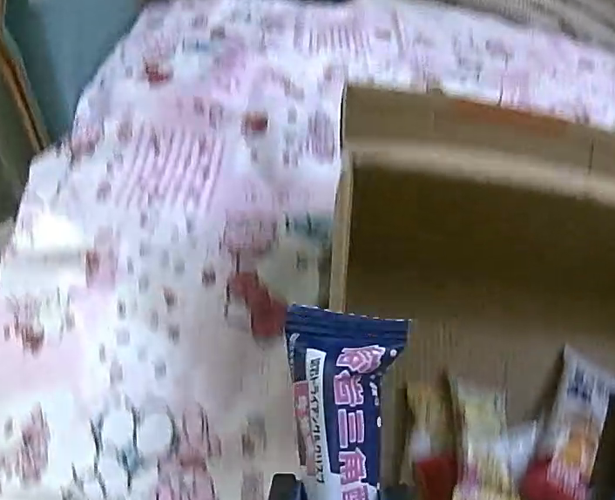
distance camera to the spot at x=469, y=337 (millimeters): 320
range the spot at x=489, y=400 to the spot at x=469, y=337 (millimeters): 47
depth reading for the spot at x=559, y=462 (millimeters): 254
